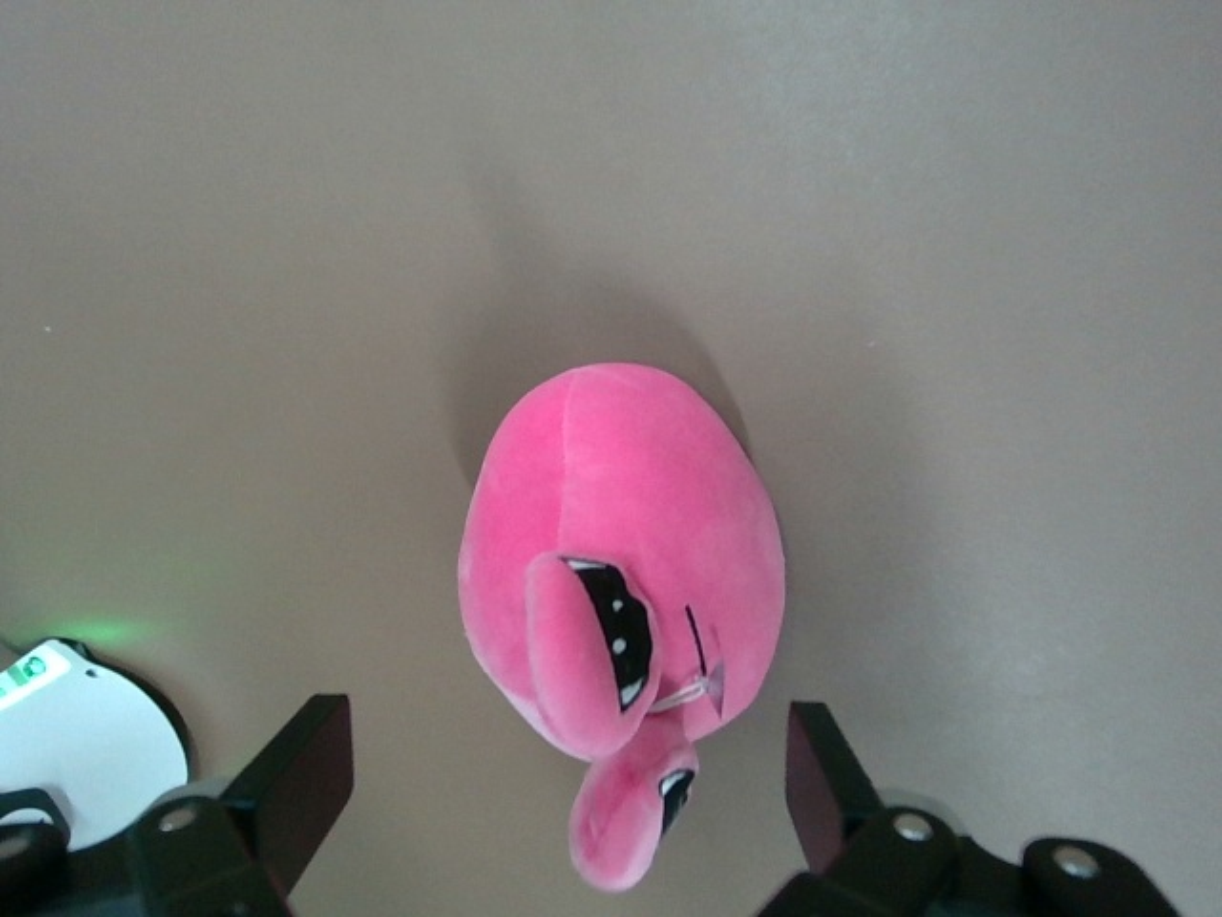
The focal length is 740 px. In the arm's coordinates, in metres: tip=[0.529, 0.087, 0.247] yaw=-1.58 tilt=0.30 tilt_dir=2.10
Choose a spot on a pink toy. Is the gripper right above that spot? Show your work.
Pink toy: pixel (621, 564)
Going straight down, the gripper lands at: (668, 565)
Gap right in the image ≈ -0.015 m
Gap up in the image ≈ 0.003 m
Image right, in the arm's axes = (cos(yaw), sin(yaw)) = (cos(-1.58), sin(-1.58)) = (-0.009, -1.000)
Image up, in the arm's axes = (-sin(yaw), cos(yaw)) = (1.000, -0.009)
Move = gap right × image right + gap up × image up = -0.015 × (-0.009, -1.000) + 0.003 × (1.000, -0.009) = (0.003, 0.015) m
New position = tip + move = (0.529, 0.087) + (0.003, 0.015) = (0.532, 0.102) m
Distance to move = √(0.003² + 0.015²) = 0.015 m
Lined up (within 0.02 m)? 0.015 < 0.02, so yes
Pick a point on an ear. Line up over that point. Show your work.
Ear: pixel (634, 791)
Going straight down, the gripper lands at: (668, 565)
Gap right in the image ≈ -0.003 m
Gap up in the image ≈ -0.065 m
Image right, in the arm's axes = (cos(yaw), sin(yaw)) = (cos(-1.58), sin(-1.58)) = (-0.009, -1.000)
Image up, in the arm's axes = (-sin(yaw), cos(yaw)) = (1.000, -0.009)
Move = gap right × image right + gap up × image up = -0.003 × (-0.009, -1.000) + (-0.065) × (1.000, -0.009) = (-0.065, 0.004) m
New position = tip + move = (0.529, 0.087) + (-0.065, 0.004) = (0.464, 0.091) m
Distance to move = √((-0.065)² + 0.004²) = 0.065 m
Lined up before the move (within 0.02 m)? 0.065 ≥ 0.02, so no
